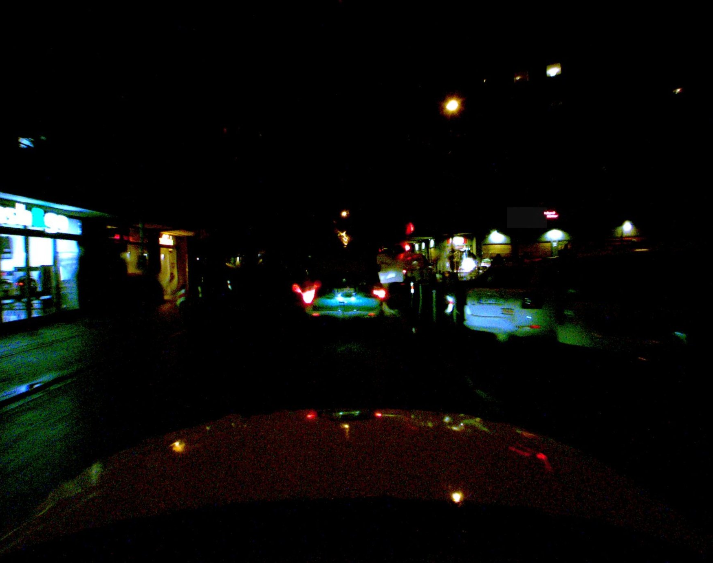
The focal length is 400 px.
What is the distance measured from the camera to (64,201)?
9.31 m

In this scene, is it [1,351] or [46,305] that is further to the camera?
[46,305]

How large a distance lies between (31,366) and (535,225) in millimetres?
31722

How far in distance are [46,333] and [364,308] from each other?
7.14 metres

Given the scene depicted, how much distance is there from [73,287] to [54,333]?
11.3ft

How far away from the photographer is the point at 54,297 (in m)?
10.5

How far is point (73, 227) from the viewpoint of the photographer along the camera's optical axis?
1137cm

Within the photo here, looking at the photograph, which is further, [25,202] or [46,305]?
[46,305]

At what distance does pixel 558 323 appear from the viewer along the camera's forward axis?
4.46 metres

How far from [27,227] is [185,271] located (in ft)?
33.2

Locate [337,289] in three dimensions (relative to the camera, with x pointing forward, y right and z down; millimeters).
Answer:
(8872, -437, 182)

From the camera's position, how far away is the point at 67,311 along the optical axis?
1105 cm

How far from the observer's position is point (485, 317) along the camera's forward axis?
676cm

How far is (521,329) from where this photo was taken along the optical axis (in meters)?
6.30

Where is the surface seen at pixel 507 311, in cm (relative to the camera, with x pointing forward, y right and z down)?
(651, 241, 47)

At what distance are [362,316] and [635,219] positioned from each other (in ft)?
92.4

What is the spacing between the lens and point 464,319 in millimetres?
7484

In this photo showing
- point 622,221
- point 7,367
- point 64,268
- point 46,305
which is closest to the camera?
point 7,367

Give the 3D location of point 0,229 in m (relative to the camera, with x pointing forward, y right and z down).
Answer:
(8.61, -8.14, -1.17)

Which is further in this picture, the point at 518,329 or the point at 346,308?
the point at 346,308

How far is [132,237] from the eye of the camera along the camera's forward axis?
14.2m

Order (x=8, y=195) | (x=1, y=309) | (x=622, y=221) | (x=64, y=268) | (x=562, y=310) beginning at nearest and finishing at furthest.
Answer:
(x=562, y=310)
(x=1, y=309)
(x=8, y=195)
(x=64, y=268)
(x=622, y=221)

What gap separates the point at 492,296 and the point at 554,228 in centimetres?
2912
